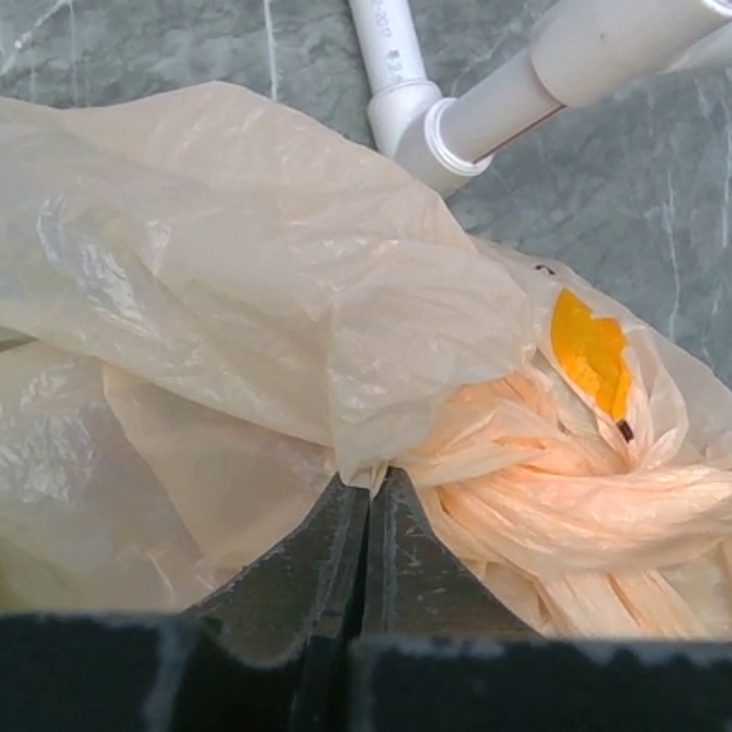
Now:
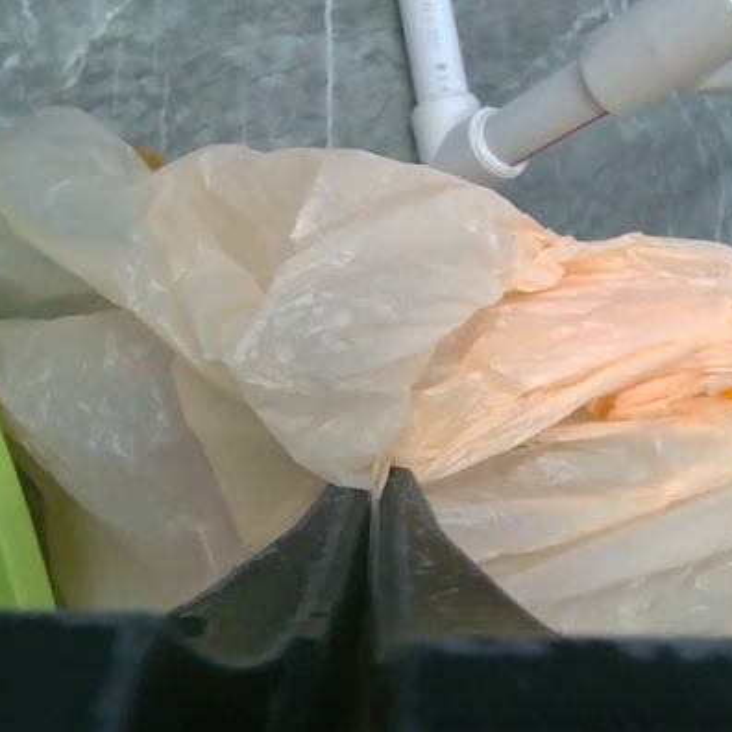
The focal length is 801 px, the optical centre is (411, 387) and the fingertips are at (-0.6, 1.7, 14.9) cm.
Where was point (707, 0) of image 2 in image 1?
out of view
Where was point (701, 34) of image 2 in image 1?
[656, 19]
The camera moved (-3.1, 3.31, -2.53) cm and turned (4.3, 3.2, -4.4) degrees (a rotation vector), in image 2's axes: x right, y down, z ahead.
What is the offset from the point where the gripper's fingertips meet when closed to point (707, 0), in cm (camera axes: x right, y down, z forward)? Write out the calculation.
Match in image 1: out of view, so can't triangulate
Depth ≈ 24.7 cm
Right of the camera ≈ 9.2 cm
Down from the camera ≈ -12.1 cm
From the fingertips = (right, down, depth) - fingertips = (9.2, -12.1, 24.7) - (-0.6, 1.7, 14.9) = (9.8, -13.8, 9.8) cm
Between the fingers? no
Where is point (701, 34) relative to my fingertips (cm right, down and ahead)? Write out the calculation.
Match in image 1: (656, 19)
Lens distortion: small
Without the rotation = (656, 19) rotated by (-4.3, -3.2, 4.4) degrees = (625, 112)
Parallax in y = 112 - 34 = 78 px
Pixels from centre = 112 - 387 = -275 px
Depth = (focal length × move down - pixels from centre × move ahead) / parallax = (801 × 3.31 - (-275) × (-2.53)) / 78 = (2651.31 - 695.75) / 78 = 1955.56 / 78 = 25.1 cm
Right of the camera ≈ 9.1 cm
Down from the camera ≈ -11.2 cm
From the fingertips = (right, down, depth) - fingertips = (9.1, -11.2, 25.1) - (-0.6, 1.7, 14.9) = (9.7, -12.9, 10.2) cm
Between the fingers? no
